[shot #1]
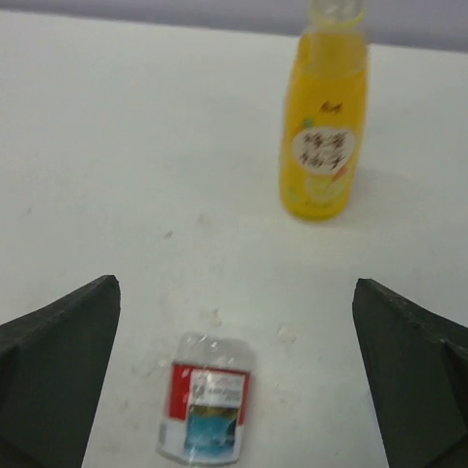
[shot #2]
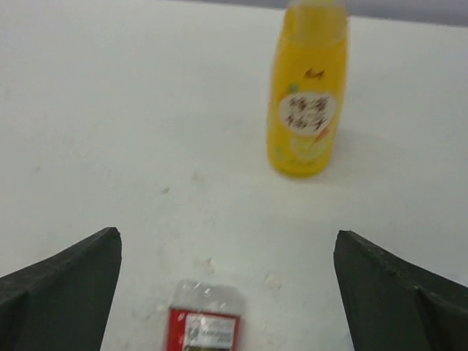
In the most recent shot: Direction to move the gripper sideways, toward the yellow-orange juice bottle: right.
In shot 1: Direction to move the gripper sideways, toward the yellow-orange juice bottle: right.
